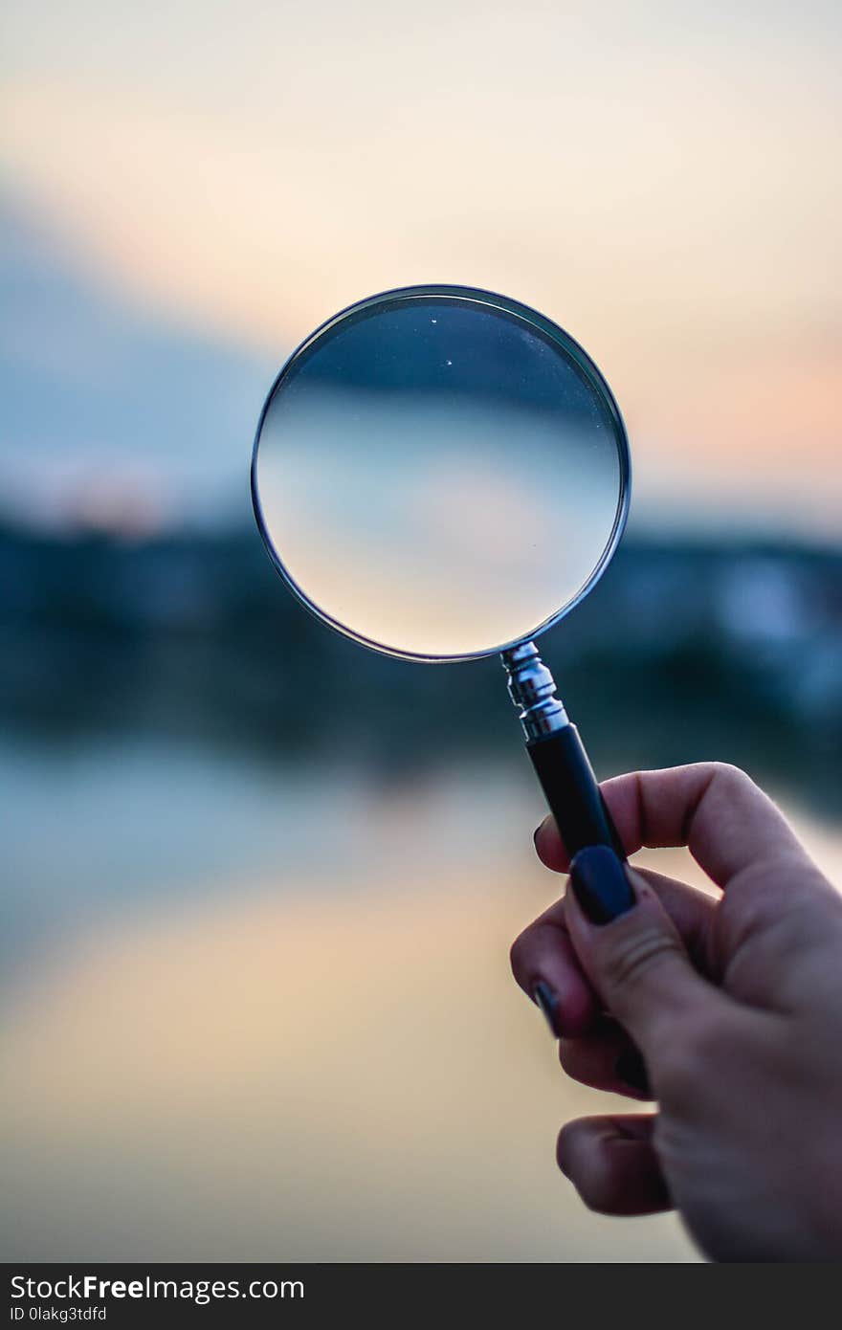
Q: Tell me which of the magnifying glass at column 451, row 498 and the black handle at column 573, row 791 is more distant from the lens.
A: magnifying glass
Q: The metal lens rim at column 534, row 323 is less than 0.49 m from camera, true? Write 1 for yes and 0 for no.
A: 1
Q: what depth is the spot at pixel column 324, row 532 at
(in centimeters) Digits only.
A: 37.3
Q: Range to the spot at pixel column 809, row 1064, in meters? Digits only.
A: 0.302
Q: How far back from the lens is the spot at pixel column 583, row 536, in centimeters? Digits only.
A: 37.2
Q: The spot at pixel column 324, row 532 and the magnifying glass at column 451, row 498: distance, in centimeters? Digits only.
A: 3.5
